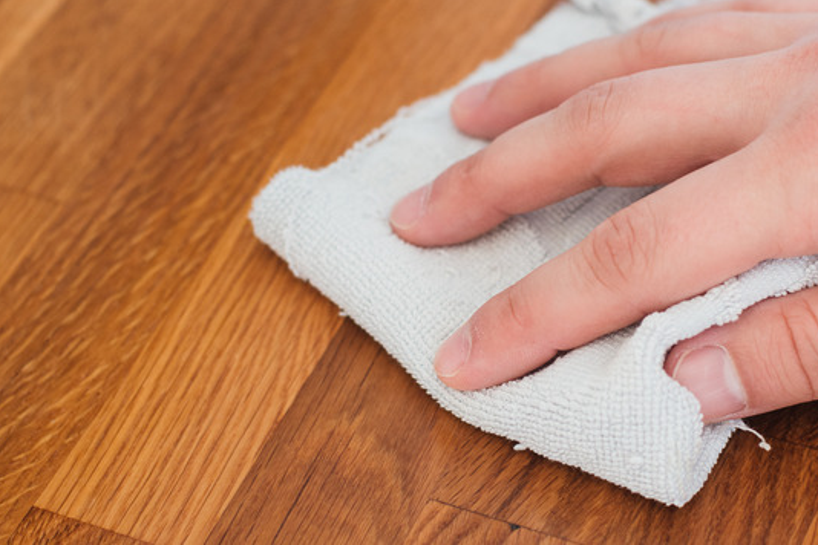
The direct distance between the point at (x=443, y=329) and the folded cloth located at (x=454, y=282) works out to 0.012 meters.
The scene depth at the folded cloth located at (x=454, y=282) is 0.328 meters.
As the crow flies, the point at (x=354, y=443) to the point at (x=138, y=308) is 0.058 meters.
From the viewpoint of this photo, the point at (x=242, y=331) is 0.332 meters away.
